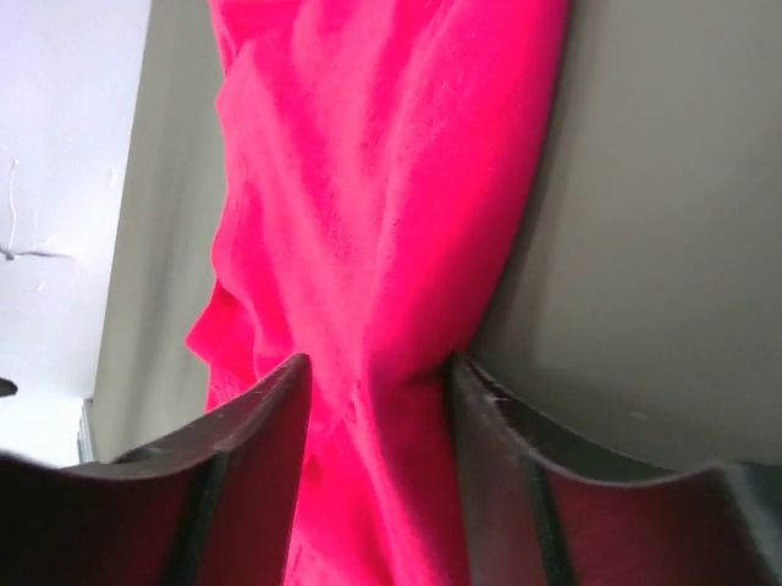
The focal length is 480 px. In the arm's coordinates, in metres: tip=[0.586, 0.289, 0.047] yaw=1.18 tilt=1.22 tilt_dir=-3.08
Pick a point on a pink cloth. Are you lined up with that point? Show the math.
Pink cloth: at (384, 121)
Where the gripper would land if lowered vertically: (427, 362)
Gap right in the image ≈ 0.000 m
Gap up in the image ≈ 0.080 m
Image right, in the arm's axes = (cos(yaw), sin(yaw)) = (cos(1.18), sin(1.18)) = (0.381, 0.925)
Image up, in the arm's axes = (-sin(yaw), cos(yaw)) = (-0.925, 0.381)
Move = gap right × image right + gap up × image up = 0.000 × (0.381, 0.925) + 0.080 × (-0.925, 0.381) = (-0.074, 0.030) m
Goal = tip + move = (0.586, 0.289) + (-0.074, 0.030) = (0.512, 0.319) m
Length of the move = √((-0.074)² + 0.030²) = 0.080 m
Lined up (within 0.02 m)? 0.080 ≥ 0.02, so no
